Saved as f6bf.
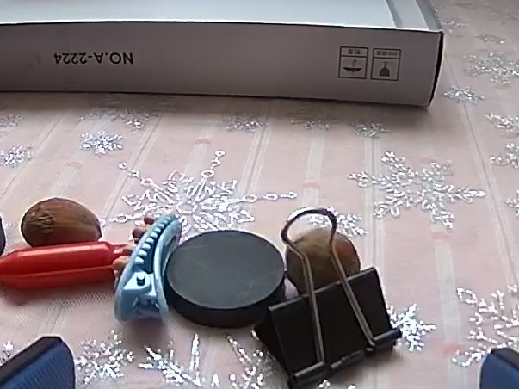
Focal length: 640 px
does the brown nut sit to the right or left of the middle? Left
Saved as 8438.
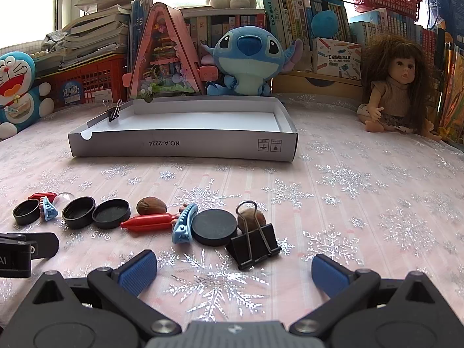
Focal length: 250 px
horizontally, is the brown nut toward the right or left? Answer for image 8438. Left
